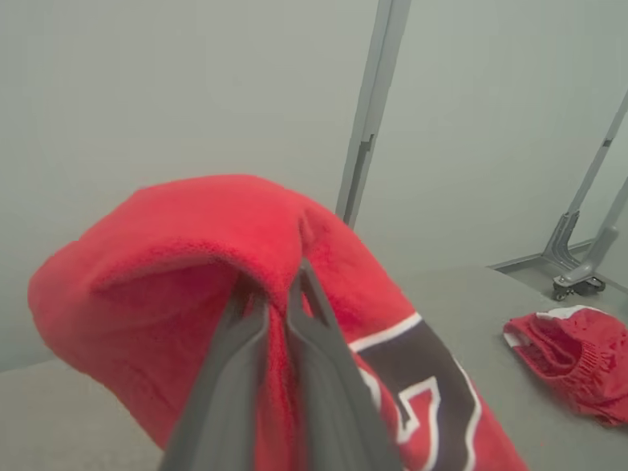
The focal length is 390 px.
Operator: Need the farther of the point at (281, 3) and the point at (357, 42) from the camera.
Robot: The point at (357, 42)
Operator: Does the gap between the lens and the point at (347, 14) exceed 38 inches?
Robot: No
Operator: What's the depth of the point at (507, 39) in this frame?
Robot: About 33.9 inches
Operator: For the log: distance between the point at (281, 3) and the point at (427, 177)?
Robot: About 21.2 inches
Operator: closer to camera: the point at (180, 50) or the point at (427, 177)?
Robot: The point at (180, 50)
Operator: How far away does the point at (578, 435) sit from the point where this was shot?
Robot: About 15.2 inches
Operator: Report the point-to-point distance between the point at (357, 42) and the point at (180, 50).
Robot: About 12.0 inches
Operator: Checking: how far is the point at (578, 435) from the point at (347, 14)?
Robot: About 24.6 inches
